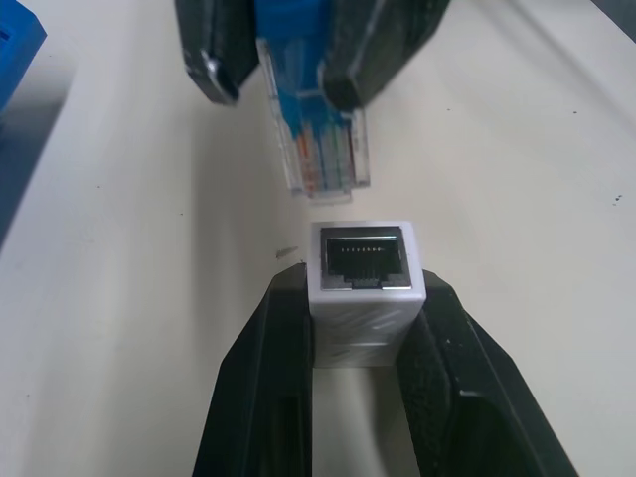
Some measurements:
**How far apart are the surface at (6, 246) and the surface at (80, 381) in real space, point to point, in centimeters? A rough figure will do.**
6 cm

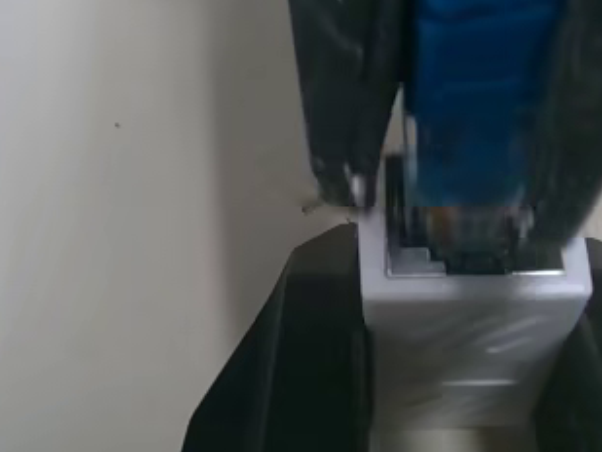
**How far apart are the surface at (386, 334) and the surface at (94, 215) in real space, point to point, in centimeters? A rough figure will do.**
6 cm

